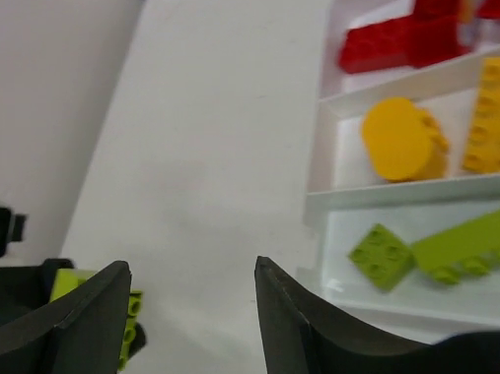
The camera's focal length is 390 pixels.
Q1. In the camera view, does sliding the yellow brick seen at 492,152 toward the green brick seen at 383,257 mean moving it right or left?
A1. left

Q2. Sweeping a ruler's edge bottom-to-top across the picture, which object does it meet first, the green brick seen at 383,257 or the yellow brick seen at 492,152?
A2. the green brick

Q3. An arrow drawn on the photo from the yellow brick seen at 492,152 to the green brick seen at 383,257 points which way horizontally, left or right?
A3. left

